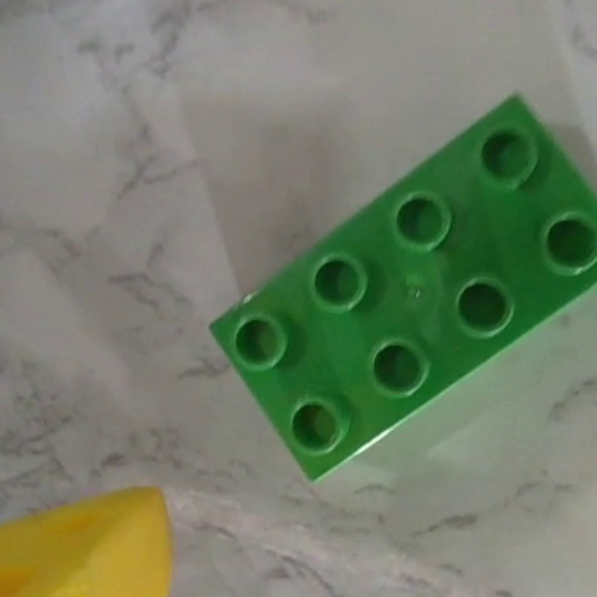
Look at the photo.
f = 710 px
To face the green lego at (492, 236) head-on, the hand should translate 1.5 cm to the right and 2.9 cm up.
Only counting the approach direction, the green lego is forward of the fingertip plane by 3.0 cm.
